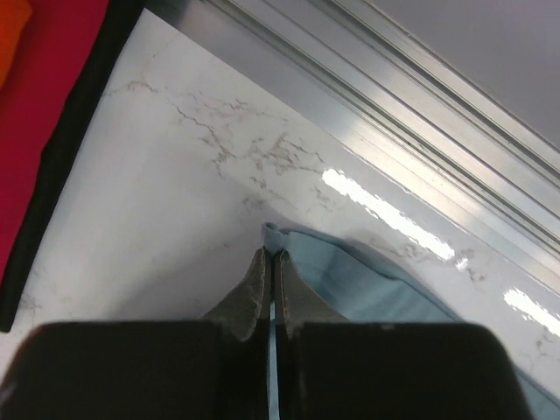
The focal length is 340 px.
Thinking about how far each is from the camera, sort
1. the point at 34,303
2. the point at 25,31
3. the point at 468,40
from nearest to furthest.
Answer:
the point at 25,31 → the point at 468,40 → the point at 34,303

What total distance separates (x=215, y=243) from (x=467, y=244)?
0.14m

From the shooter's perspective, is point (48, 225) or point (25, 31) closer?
point (25, 31)

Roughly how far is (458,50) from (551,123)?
0.07 metres

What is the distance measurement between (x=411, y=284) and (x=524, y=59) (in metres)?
0.13

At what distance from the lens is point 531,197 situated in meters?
0.19

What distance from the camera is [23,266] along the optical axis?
181 mm

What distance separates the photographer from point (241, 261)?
0.618 feet

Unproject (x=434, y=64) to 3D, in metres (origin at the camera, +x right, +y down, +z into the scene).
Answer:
(0.081, -0.076, 0.176)

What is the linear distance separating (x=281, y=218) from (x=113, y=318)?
4.53 inches

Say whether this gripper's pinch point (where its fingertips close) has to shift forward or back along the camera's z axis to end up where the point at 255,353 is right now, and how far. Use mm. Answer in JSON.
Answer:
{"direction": "back", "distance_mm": 102}

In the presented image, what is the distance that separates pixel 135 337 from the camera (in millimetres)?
33

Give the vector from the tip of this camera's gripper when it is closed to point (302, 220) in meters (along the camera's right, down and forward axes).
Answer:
(0.015, -0.016, 0.033)

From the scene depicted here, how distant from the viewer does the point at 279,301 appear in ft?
0.30

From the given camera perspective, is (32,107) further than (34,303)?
No

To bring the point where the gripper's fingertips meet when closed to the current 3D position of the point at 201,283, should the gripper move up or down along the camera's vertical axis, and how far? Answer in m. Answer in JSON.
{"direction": "down", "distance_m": 0.020}

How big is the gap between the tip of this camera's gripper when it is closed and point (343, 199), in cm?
5.5

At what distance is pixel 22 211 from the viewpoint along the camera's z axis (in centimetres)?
16.1

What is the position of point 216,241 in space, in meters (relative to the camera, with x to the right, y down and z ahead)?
(-0.034, 0.016, 0.186)

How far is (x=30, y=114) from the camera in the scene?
0.14 meters

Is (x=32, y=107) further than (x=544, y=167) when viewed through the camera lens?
No

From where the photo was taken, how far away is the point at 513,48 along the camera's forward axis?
0.17 meters

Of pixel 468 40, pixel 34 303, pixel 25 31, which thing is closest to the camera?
pixel 25 31

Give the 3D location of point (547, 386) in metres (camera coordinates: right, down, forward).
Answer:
(0.162, 0.105, 0.204)

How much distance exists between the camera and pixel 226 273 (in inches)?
7.48

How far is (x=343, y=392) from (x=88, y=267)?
197mm

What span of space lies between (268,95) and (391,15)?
0.07 meters
